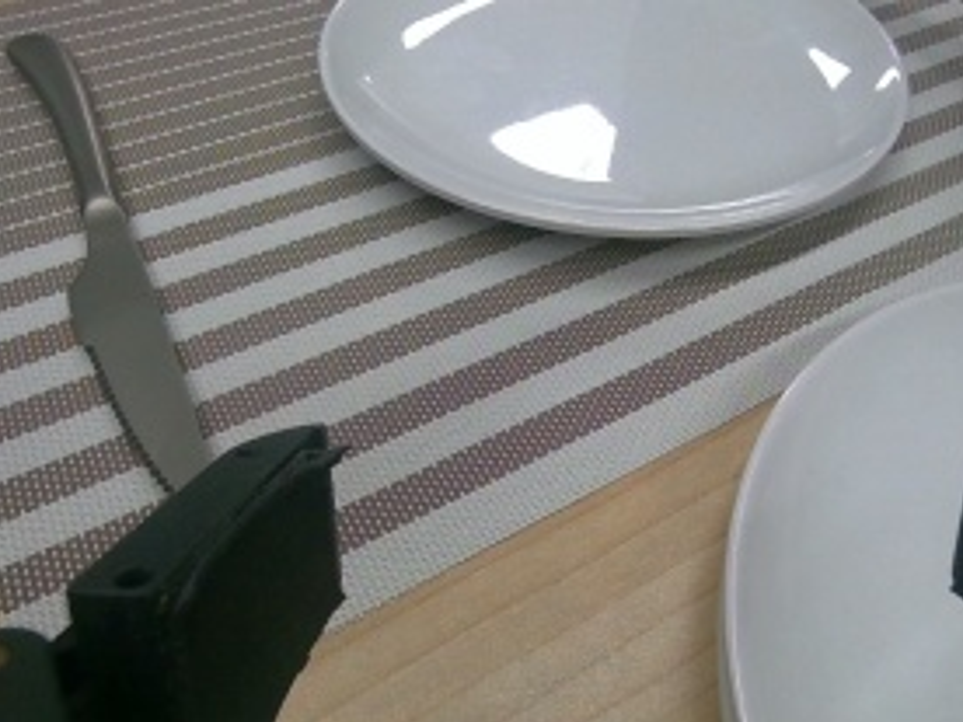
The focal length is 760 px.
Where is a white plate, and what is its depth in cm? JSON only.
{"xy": [605, 116], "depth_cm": 25.9}
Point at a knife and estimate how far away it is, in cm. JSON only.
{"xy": [120, 329], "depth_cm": 19.3}
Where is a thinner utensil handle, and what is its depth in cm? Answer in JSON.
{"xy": [40, 57], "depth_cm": 26.0}
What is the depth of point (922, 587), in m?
0.160
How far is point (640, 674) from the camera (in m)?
0.153
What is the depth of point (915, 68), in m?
0.295
